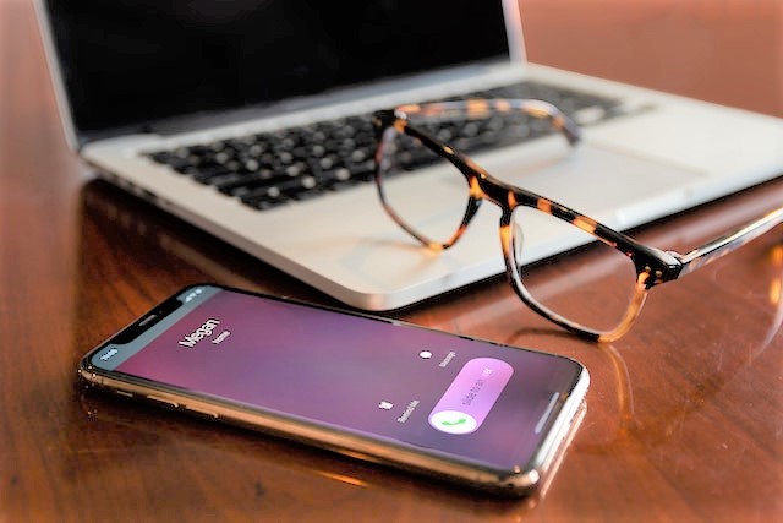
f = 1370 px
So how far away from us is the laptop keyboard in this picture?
The laptop keyboard is at a depth of 24.6 inches.
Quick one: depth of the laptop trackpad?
Seen from the camera, the laptop trackpad lies at a depth of 23.2 inches.
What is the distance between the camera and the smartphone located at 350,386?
The estimated depth of the smartphone located at 350,386 from the camera is 16.8 inches.
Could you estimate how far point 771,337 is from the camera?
The range from the camera to point 771,337 is 18.6 inches.
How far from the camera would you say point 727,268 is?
In camera coordinates, point 727,268 has a depth of 20.4 inches.
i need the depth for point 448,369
From the viewpoint of this photo, point 448,369 is 17.1 inches away.
